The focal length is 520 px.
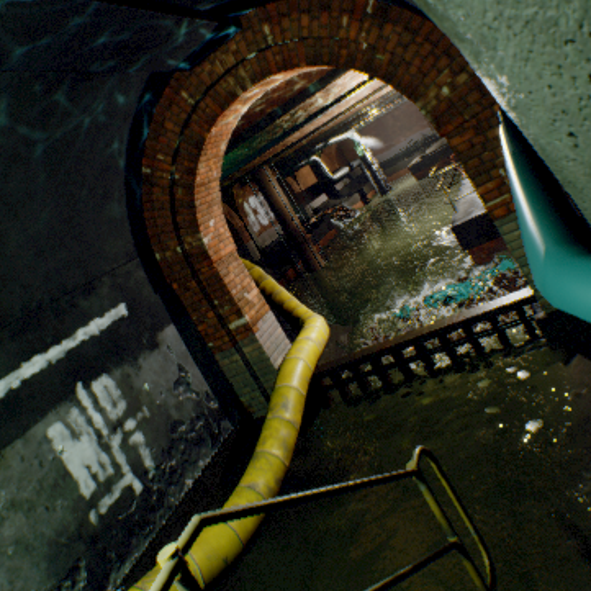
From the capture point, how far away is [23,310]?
4839mm

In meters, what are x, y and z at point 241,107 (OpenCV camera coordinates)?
(-0.68, -2.35, 6.23)

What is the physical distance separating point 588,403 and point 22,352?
493 centimetres

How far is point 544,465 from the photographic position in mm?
4416

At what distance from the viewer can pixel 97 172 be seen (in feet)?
18.1

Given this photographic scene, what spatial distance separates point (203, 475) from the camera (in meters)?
6.11

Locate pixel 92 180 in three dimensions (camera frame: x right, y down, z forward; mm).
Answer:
(-2250, -1275, 5494)

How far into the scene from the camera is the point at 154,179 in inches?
250

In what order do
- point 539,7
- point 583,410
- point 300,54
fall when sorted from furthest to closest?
point 300,54
point 583,410
point 539,7

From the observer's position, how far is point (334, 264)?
3188 centimetres

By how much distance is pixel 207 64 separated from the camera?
5.56 meters

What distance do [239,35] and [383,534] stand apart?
199 inches

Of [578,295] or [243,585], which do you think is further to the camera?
[243,585]

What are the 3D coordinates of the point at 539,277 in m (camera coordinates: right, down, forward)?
(0.42, -0.04, 0.96)

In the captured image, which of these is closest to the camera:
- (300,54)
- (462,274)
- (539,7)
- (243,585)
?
(539,7)

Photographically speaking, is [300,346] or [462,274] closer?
[300,346]

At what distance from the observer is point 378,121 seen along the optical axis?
159 ft

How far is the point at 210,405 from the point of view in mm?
6778

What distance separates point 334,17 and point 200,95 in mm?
1734

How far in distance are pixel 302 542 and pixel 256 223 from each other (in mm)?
26316

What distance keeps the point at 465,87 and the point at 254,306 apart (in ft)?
12.4

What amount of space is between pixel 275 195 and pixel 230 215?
14.5 ft

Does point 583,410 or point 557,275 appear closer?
point 557,275
